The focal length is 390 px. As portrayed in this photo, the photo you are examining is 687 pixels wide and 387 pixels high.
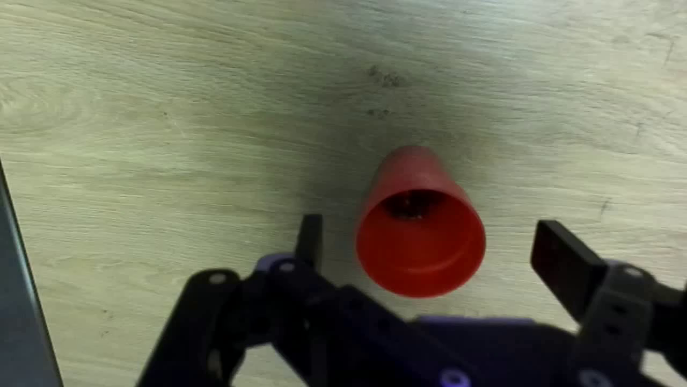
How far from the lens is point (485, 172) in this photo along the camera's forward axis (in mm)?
307

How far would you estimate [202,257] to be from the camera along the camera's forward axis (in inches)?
14.50

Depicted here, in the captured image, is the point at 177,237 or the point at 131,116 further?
the point at 177,237

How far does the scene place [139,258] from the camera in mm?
378

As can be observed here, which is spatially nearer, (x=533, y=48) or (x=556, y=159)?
(x=533, y=48)

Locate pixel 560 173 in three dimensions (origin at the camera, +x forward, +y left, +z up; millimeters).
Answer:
(301, -164, 16)

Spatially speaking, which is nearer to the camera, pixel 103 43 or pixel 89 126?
pixel 103 43

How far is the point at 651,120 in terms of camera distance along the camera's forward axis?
27.9 centimetres

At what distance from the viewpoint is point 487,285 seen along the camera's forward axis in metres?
0.347

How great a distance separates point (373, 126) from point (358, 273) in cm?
13.6

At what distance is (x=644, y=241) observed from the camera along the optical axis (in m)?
0.315

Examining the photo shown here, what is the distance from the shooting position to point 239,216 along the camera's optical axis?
347mm

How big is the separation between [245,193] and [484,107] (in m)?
0.204

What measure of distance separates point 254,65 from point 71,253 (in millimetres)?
268

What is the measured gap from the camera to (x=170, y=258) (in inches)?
14.71

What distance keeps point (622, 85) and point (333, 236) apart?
242 millimetres

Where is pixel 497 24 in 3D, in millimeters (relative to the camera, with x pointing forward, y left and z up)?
(266, -102, 115)

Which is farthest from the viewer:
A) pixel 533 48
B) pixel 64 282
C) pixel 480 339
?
pixel 64 282

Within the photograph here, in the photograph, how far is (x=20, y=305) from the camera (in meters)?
0.420

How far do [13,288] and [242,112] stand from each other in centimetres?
32.8

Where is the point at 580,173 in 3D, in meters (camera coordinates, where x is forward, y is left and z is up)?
(0.299, -0.179, 0.016)

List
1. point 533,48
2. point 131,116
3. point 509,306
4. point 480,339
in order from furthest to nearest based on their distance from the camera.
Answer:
1. point 509,306
2. point 131,116
3. point 533,48
4. point 480,339

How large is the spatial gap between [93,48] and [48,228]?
0.185 metres
